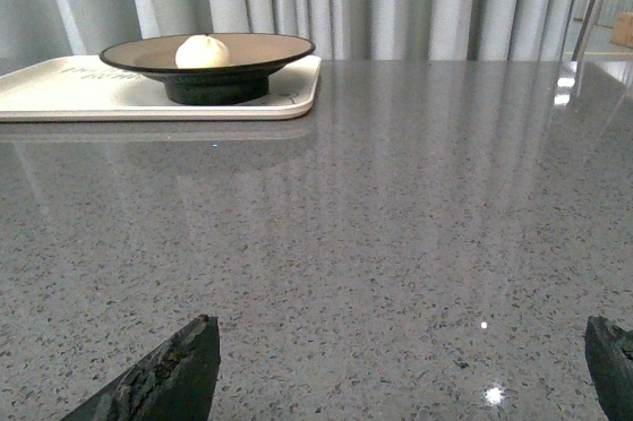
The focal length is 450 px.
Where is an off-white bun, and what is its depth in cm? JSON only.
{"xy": [202, 50], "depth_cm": 45.7}
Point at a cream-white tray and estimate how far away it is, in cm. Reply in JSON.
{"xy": [61, 87], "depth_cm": 52.9}
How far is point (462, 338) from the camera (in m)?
0.191
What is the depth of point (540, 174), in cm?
33.7
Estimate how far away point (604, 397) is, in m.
0.093
